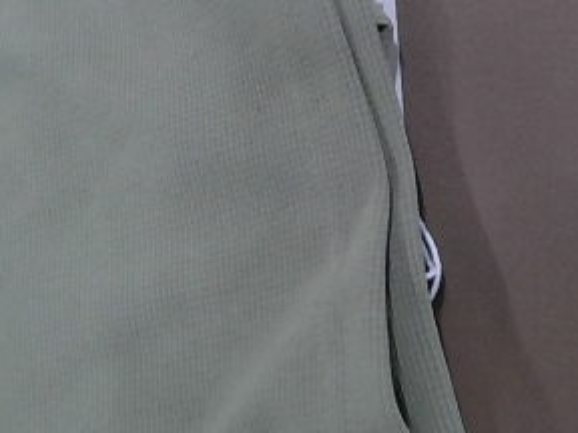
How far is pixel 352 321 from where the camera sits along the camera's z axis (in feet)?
0.86

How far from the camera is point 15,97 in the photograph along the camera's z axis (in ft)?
1.10

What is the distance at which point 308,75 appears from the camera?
282 millimetres

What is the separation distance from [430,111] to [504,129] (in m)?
0.02

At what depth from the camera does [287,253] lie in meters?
0.28

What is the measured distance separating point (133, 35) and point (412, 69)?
0.330ft

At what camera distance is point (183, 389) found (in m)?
0.29

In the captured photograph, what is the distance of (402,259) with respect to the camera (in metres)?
0.26

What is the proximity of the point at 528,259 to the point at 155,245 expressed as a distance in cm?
12.0

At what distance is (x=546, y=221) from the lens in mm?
248

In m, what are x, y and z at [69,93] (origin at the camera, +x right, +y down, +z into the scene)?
(-0.075, -0.043, 0.326)

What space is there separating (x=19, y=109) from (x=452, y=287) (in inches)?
6.72

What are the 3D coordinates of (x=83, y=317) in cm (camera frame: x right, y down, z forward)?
(-6.7, 3.3, 31.0)

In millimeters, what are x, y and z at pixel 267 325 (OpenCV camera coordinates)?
(-6, 33, 280)

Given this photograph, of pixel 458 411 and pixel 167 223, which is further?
pixel 167 223

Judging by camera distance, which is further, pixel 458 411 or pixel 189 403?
pixel 189 403

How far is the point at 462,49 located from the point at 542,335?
85 millimetres

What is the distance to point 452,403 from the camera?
24.9 cm

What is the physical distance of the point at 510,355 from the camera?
24.7cm

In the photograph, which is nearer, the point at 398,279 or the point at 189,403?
the point at 398,279

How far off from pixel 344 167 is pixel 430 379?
0.07 meters
